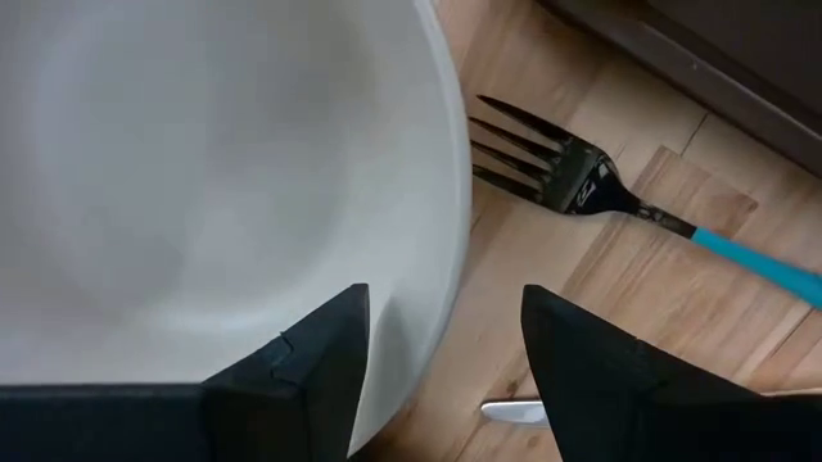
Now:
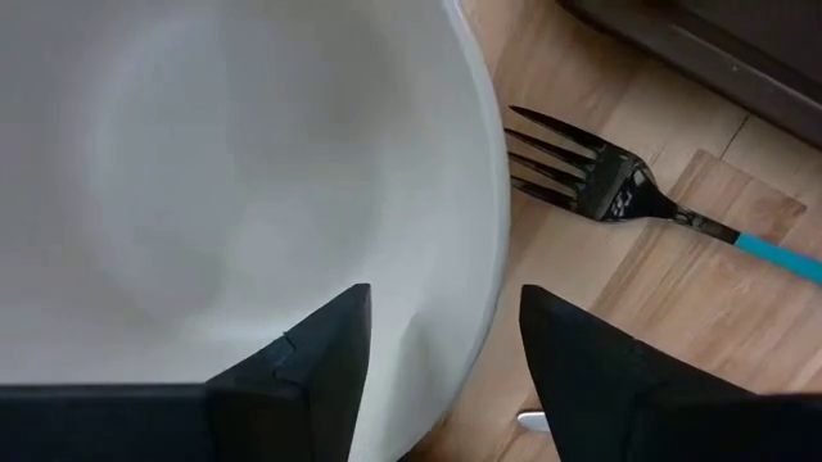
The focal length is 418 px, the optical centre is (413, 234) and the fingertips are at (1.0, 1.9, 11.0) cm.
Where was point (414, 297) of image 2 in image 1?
[377, 286]
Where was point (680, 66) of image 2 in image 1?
[644, 61]
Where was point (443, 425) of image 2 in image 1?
[409, 412]
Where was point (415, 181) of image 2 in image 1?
[380, 169]
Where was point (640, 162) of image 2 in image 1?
[604, 156]
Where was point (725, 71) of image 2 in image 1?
[686, 69]
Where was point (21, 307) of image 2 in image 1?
out of view
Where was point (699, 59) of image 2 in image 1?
[663, 56]
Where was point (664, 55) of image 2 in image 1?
[629, 50]
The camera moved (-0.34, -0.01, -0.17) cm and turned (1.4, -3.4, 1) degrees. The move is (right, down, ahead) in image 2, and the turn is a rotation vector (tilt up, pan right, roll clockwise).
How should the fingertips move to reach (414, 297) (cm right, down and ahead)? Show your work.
Same point in image 1: (377, 286)
Lens distortion: small, but there's too little parallax to triangulate reliably
Depth by eye ~ 12.1 cm
Right of the camera = (x - centre x) * depth / focal length = (414 - 413) * 12.1 / 418 = 0.0 cm
Down from the camera = (y - centre y) * depth / focal length = (297 - 234) * 12.1 / 418 = 1.8 cm
Offset = (right, down, depth) - fingertips = (0.0, 1.8, 12.1) - (1.0, 1.9, 11.0) = (-1.0, -0.1, 1.1) cm
Between the fingers? maybe
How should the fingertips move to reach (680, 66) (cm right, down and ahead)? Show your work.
Same point in image 1: (644, 61)
Lens distortion: small
With the camera's turn undone = (644, 61) rotated by (-1.4, 3.4, -1) degrees = (672, 63)
Shift in x = 672 - 680 = -8 px, too small to triangulate
Depth by eye ~ 11.2 cm
Right of the camera = (x - centre x) * depth / focal length = (680 - 413) * 11.2 / 418 = 7.2 cm
Down from the camera = (y - centre y) * depth / focal length = (66 - 234) * 11.2 / 418 = -4.5 cm
Offset = (right, down, depth) - fingertips = (7.2, -4.5, 11.2) - (1.0, 1.9, 11.0) = (6.2, -6.4, 0.2) cm
Between the fingers? no
